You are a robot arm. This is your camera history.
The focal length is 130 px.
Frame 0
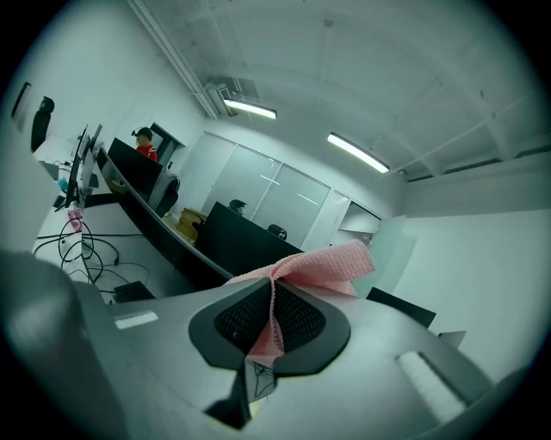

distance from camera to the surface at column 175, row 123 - 2.22 m
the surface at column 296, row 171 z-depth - 2.65 m
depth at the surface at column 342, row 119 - 2.12 m
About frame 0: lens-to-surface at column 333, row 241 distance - 2.54 m
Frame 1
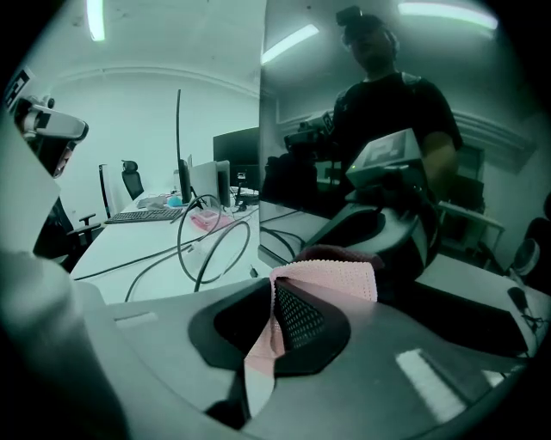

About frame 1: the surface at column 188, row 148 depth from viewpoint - 2.10 m
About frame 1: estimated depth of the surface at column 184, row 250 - 0.31 m
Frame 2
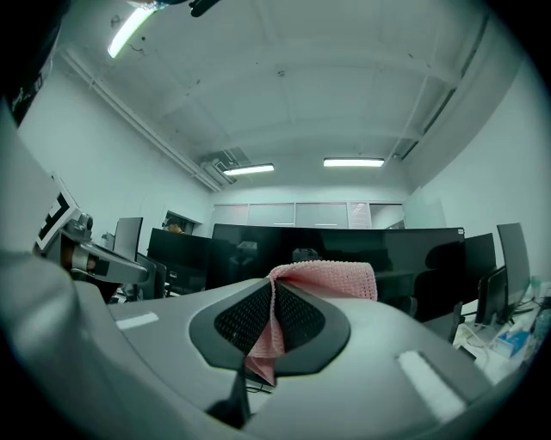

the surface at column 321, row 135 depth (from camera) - 2.50 m
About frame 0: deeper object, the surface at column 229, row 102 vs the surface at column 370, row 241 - The surface at column 370, row 241
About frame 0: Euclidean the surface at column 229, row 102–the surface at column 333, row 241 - 3.53 m
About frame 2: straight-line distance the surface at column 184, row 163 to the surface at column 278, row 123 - 2.23 m
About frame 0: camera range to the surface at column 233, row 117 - 2.85 m
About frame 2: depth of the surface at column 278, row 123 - 2.32 m
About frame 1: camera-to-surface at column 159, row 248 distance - 0.30 m
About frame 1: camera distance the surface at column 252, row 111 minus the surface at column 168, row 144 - 0.84 m
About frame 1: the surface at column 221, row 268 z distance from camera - 0.27 m
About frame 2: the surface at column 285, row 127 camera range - 2.37 m
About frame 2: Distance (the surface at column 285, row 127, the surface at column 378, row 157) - 2.52 m
